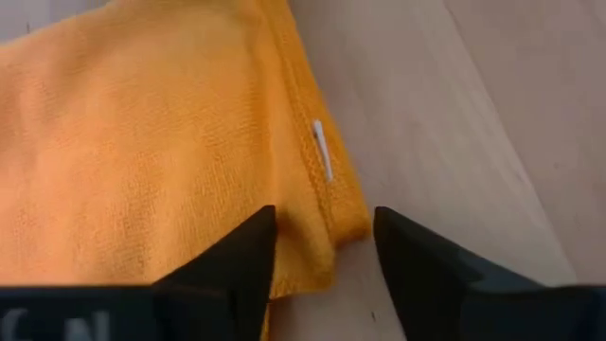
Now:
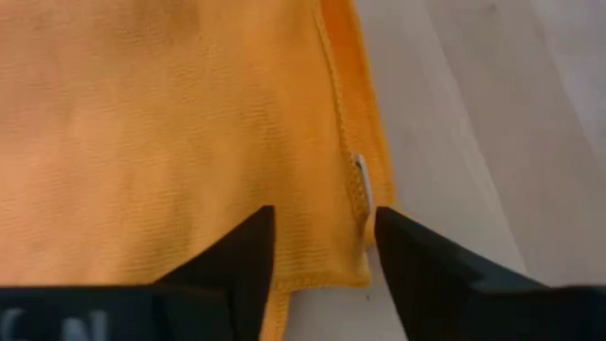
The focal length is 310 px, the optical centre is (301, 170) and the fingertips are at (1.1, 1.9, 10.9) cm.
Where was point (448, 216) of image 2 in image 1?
[466, 215]
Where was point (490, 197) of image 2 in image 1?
[521, 190]
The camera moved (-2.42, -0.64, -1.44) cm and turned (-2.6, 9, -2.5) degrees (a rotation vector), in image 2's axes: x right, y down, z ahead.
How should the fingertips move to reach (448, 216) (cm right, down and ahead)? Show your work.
Same point in image 1: (466, 215)
Lens distortion: small
With the camera's turn undone = (466, 215) rotated by (2.6, -9, 2.5) degrees = (406, 204)
Shift in x = 406 - 448 = -42 px
Pixels from centre = 406 - 301 = 105 px
Depth = (focal length * move right - pixels from centre * move ahead) / shift = (310 * (-2.42) - 105 * (-1.44)) / (-42) = (-750.2 - (-151.2)) / (-42) = -599 / (-42) = 14.3 cm
Right of the camera = (x - centre x) * depth / focal length = (448 - 301) * 14.3 / 310 = 6.8 cm
Down from the camera = (y - centre y) * depth / focal length = (216 - 170) * 14.3 / 310 = 2.1 cm
Offset = (right, down, depth) - fingertips = (6.8, 2.1, 14.3) - (1.1, 1.9, 10.9) = (5.7, 0.2, 3.4) cm
Between the fingers? no
